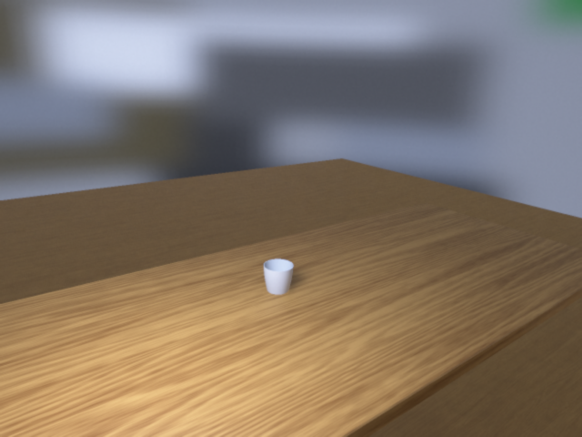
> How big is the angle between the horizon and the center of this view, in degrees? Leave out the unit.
19
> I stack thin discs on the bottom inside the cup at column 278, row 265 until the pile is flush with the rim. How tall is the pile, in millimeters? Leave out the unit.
50
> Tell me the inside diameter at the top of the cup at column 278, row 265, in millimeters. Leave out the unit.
60
